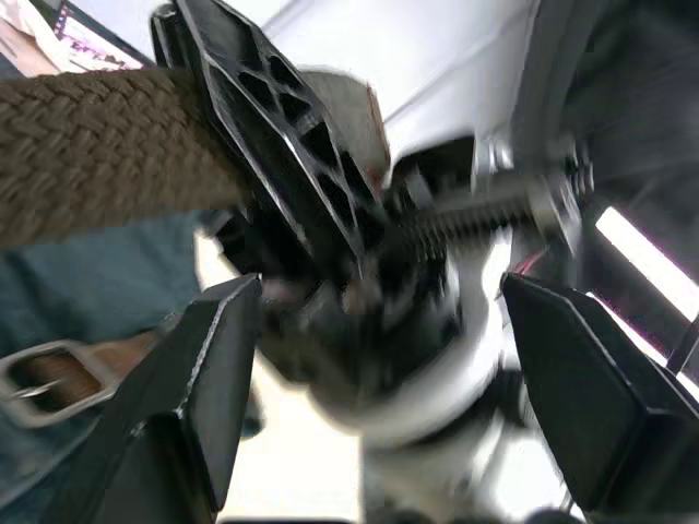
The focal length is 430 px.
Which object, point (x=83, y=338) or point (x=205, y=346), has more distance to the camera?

point (x=83, y=338)

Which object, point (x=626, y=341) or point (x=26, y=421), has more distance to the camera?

point (x=26, y=421)

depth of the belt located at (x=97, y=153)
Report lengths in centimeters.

7.6

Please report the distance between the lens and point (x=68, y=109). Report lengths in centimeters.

7.5

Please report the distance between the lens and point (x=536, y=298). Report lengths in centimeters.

8.6

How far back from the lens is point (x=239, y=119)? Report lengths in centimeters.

8.2

